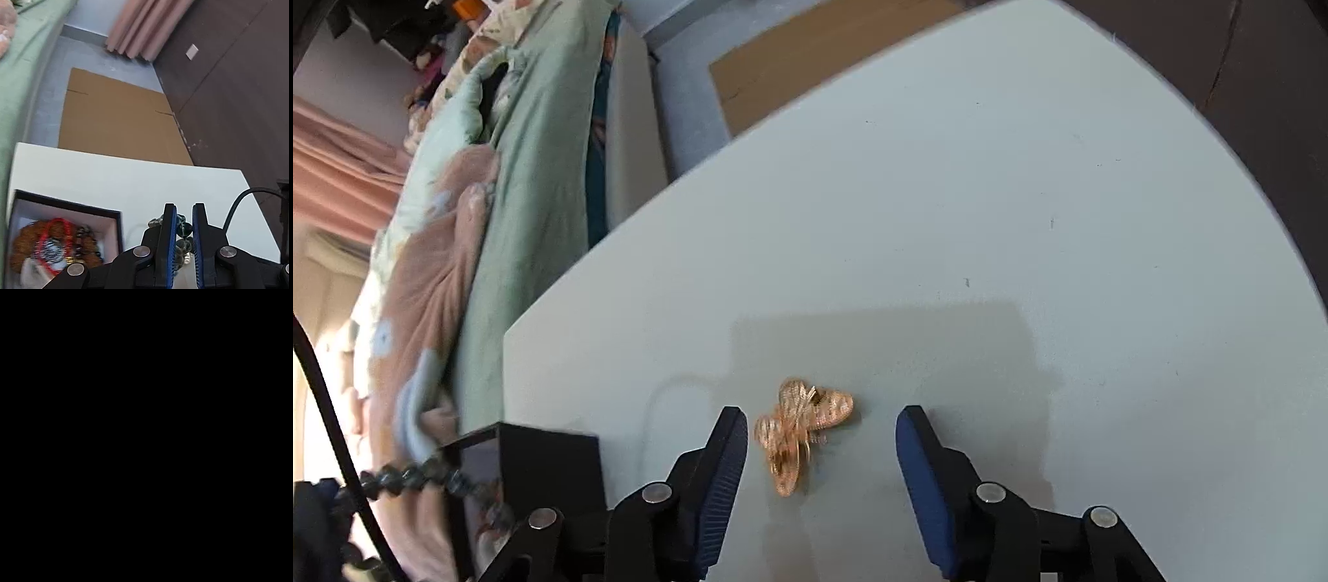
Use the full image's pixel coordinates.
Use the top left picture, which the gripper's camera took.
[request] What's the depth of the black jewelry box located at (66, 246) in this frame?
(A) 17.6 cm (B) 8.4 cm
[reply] A
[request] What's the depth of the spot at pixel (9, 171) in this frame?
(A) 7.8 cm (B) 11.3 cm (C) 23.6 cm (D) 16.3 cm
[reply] C
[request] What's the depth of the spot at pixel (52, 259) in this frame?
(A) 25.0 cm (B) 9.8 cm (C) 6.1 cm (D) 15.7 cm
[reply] D
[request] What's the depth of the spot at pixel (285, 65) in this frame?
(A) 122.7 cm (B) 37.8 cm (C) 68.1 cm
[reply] C
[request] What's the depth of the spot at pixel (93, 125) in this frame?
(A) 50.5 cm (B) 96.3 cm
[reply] B
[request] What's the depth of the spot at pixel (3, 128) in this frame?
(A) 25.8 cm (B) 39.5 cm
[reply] A
